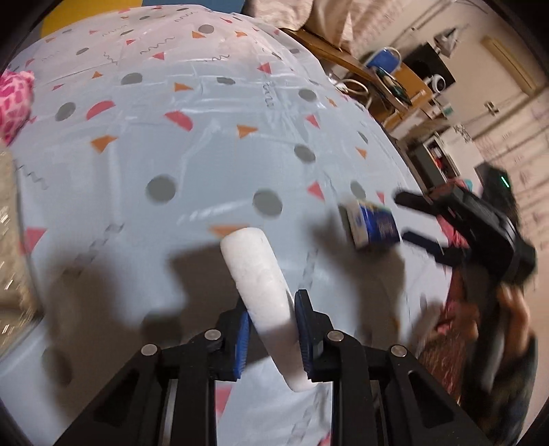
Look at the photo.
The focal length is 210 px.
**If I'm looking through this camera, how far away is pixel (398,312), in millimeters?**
It's 229 mm away.

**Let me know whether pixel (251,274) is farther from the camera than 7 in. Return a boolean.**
False

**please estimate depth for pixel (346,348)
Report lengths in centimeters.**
I'd estimate 6.6 cm.

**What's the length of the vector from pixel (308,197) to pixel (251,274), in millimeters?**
Looks like 151 mm.

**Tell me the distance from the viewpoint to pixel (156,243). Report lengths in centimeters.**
Roughly 14.4 cm from the viewpoint.

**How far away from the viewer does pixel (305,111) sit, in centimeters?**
I'd estimate 28.6 cm.

